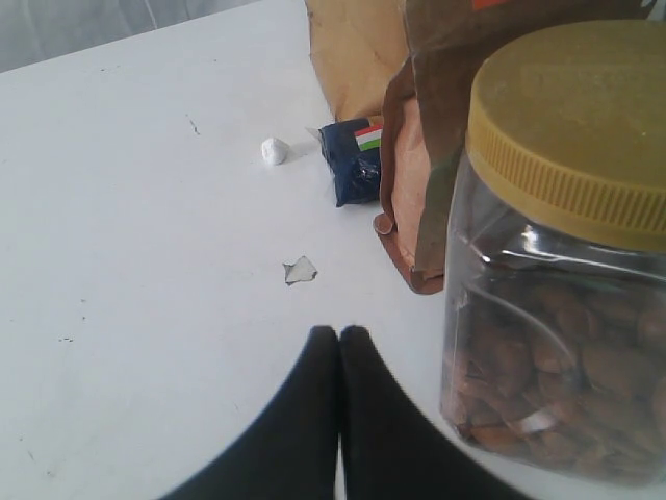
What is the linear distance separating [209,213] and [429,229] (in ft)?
0.592

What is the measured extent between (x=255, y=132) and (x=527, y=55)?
0.311 m

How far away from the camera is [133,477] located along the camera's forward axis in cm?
23.2

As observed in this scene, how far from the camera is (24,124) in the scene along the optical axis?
49.8 cm

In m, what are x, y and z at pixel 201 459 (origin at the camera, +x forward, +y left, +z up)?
(0.234, 0.059, -0.105)

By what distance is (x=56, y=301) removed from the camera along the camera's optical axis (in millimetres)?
319

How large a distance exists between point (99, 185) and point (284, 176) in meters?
0.149

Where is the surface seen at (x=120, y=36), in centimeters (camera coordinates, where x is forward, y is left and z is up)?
(70.7, 28.9, 25.9)

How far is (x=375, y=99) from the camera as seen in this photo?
38.6 cm

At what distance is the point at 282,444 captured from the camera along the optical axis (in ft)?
0.235

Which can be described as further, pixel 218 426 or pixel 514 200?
pixel 218 426

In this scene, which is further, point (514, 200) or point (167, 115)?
point (167, 115)

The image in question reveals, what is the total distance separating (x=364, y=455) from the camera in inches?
2.70

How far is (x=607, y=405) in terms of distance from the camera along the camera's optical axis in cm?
16.1

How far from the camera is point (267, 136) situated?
0.431 meters

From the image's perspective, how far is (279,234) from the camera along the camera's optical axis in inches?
13.39

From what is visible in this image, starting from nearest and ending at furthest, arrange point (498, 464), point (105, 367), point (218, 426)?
point (498, 464) → point (218, 426) → point (105, 367)

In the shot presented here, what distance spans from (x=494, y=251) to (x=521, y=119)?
39 millimetres

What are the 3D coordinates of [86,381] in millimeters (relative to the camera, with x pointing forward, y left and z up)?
(273, 129, -82)

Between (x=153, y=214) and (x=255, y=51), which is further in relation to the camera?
(x=255, y=51)

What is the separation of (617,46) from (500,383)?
11.5 centimetres

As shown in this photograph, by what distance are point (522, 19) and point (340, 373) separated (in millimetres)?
152

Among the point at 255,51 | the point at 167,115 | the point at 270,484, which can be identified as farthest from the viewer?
the point at 255,51
